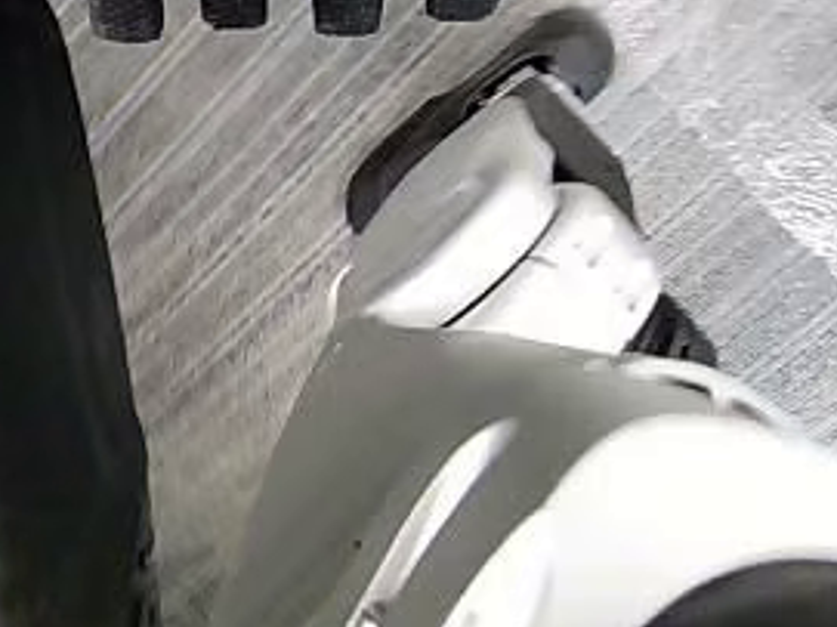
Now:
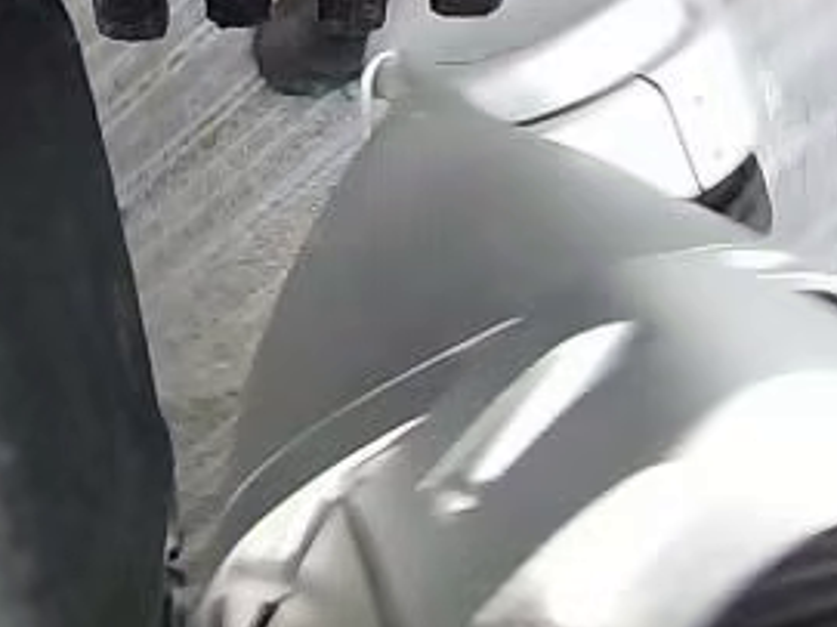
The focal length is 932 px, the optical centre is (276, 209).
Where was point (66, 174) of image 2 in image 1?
on the gripper
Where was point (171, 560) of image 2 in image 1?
on the gripper
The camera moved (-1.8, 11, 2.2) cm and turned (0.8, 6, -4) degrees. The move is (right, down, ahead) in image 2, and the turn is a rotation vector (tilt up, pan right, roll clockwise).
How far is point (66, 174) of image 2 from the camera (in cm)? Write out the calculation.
In image 1: it moves with the camera, so can't triangulate
Depth by eye ≈ 6.5 cm
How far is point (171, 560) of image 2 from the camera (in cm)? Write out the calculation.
In image 1: it moves with the camera, so can't triangulate
Depth by eye ≈ 8.2 cm
